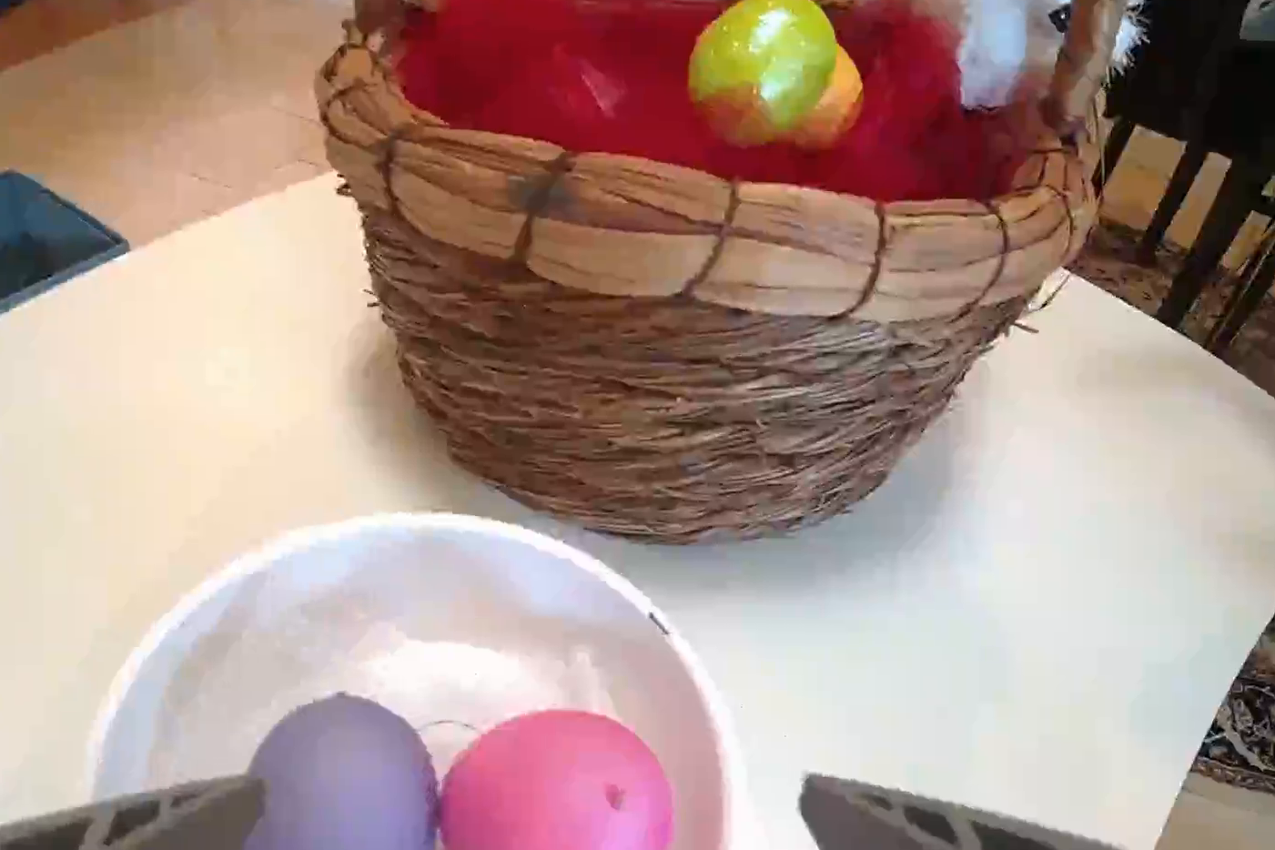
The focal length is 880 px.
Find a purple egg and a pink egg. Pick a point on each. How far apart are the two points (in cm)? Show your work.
Purple egg: pixel (336, 842), depth ≈ 16.6 cm
Pink egg: pixel (551, 812), depth ≈ 16.1 cm
Difference across the image ≈ 4.2 cm
Depth difference = 16.6 − 16.1 = 0.5 cm
Distance = √(difference across the image² + depth difference²) = √(4.2² + 0.5²) = 4.2 cm
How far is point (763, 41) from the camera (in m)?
0.217
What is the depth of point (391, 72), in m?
0.261
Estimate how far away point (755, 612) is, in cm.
27.8
